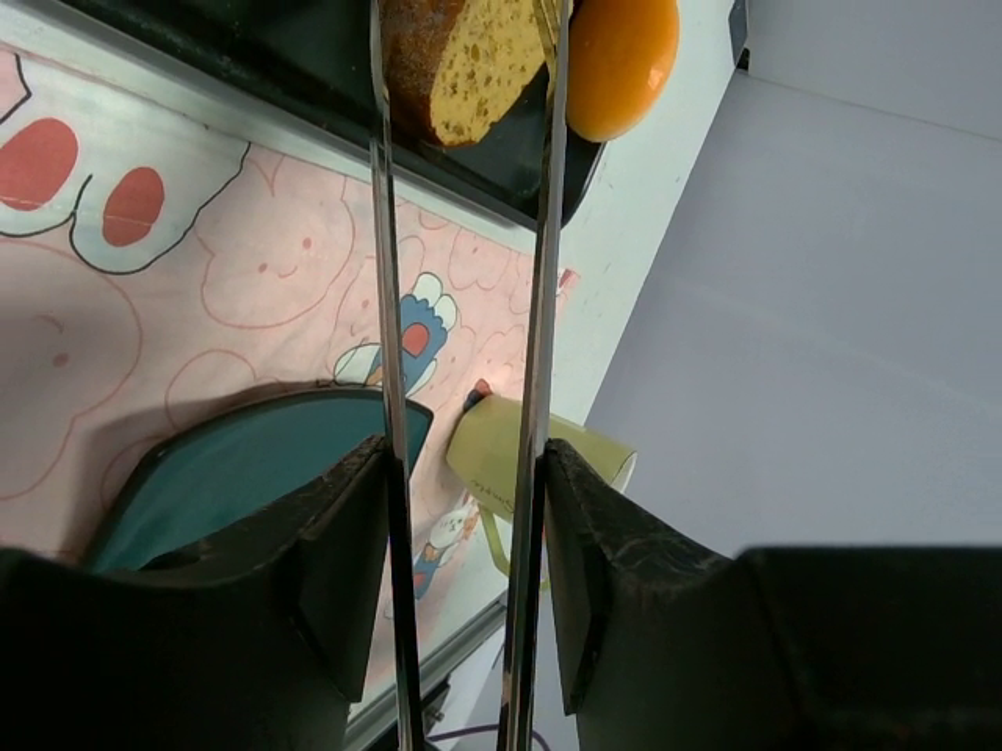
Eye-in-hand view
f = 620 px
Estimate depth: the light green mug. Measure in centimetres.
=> I'd say 40.3 centimetres.
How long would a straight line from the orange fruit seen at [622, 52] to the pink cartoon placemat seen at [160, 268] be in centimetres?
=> About 24.8 centimetres, straight-line.
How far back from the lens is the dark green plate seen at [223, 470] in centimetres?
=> 21.0 centimetres from the camera.
